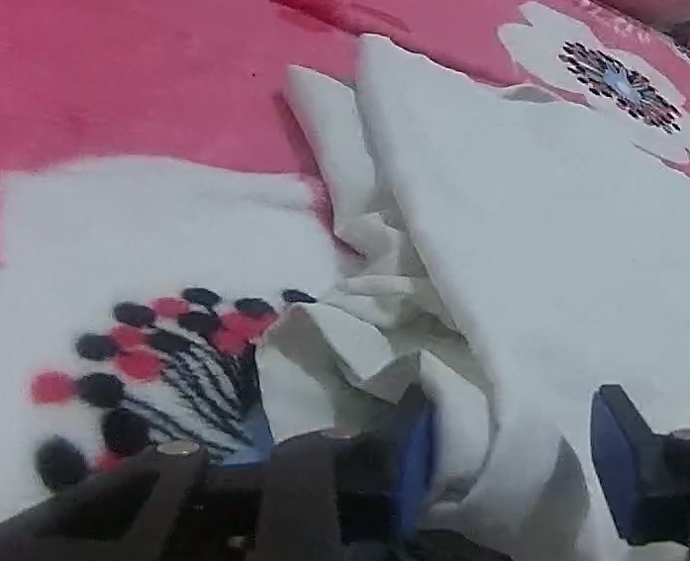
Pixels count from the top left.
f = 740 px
Input: What is the distance between the camera and the pink flowered fleece blanket at (14, 27)? Measure in cm. Digits only.
Output: 24.7
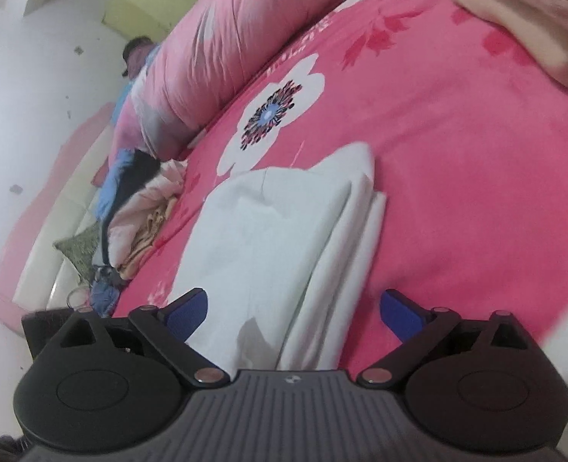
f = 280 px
Input: What is the distance between the camera and the green cushion at (78, 251)? Measure in cm. Digits only.
Output: 106.1
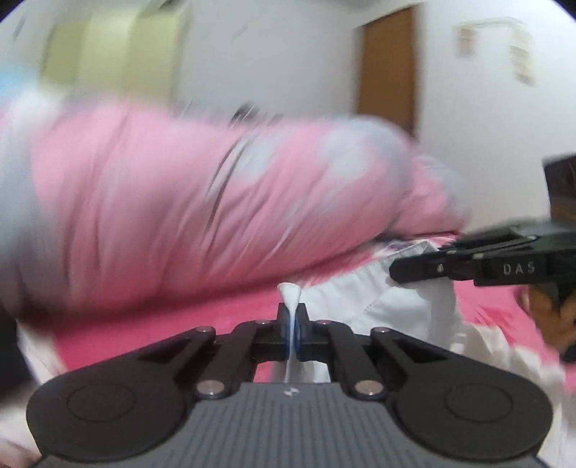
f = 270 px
Input: What is the distance between the camera and the pink quilt at (162, 209)? Measure in cm. Digits only.
Output: 23.5
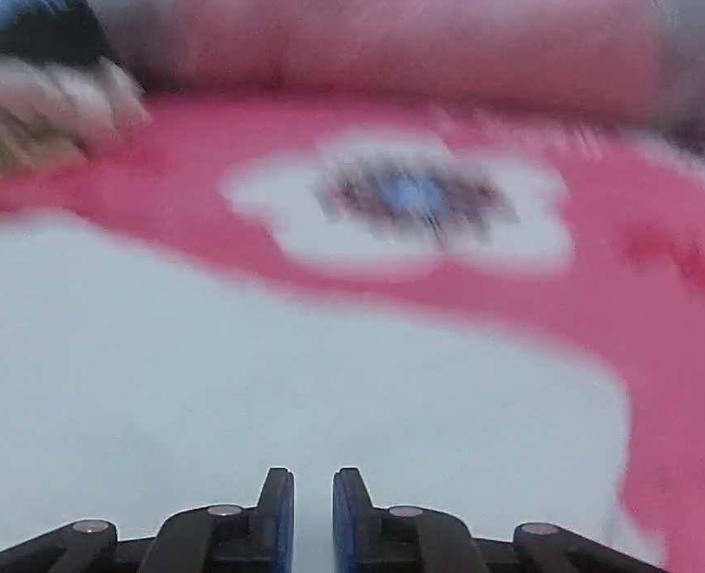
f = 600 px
Input: What is the distance between the camera and point (399, 549)? Measure in cm. Digits only.
Output: 8.9
